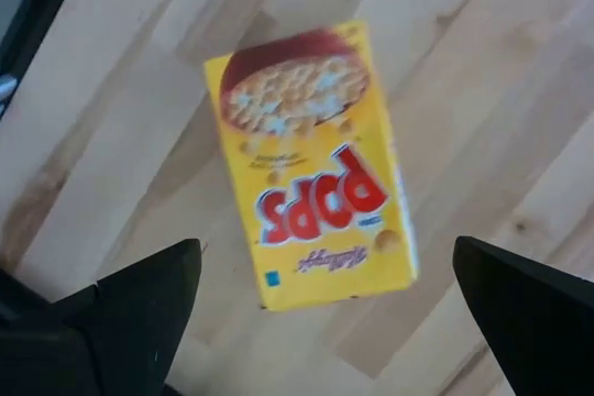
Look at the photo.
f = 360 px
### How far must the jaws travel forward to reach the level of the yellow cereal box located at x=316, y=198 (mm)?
57mm.

